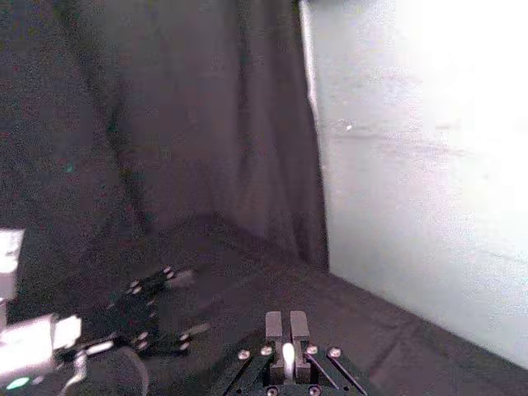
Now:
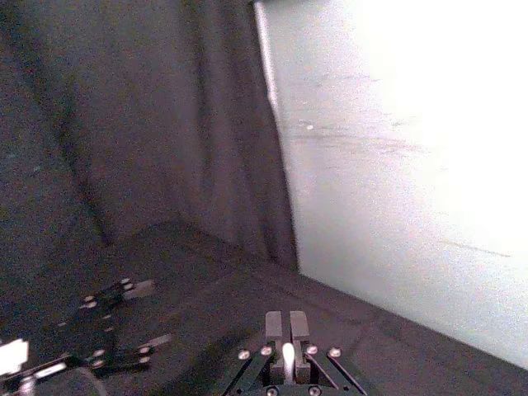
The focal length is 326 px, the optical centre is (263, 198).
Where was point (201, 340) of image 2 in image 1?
[234, 332]
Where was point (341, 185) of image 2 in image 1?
[377, 187]
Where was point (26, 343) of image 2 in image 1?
[80, 320]
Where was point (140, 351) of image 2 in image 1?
[180, 337]
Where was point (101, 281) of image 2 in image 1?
[141, 268]
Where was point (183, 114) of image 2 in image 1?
[223, 111]
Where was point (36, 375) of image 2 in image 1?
[88, 351]
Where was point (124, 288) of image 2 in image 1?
[167, 276]
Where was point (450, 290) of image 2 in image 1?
[488, 302]
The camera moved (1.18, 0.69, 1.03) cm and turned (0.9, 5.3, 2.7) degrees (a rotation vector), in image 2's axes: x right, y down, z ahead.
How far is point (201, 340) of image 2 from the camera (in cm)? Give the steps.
Same point in image 1: (234, 332)
Lens distortion: small
With the camera's turn undone = (234, 332) rotated by (-0.9, -5.3, -2.7) degrees = (210, 342)
Shift in x = 210 - 201 = 9 px, too small to triangulate
Depth by eye ≈ 46.1 cm
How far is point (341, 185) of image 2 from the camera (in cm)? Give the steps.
Same point in image 1: (377, 187)
Lens distortion: small
With the camera's turn undone = (377, 187) rotated by (-0.9, -5.3, -2.7) degrees = (344, 188)
Shift in x = 344 - 341 = 3 px, too small to triangulate
Depth by eye ≈ 79.7 cm
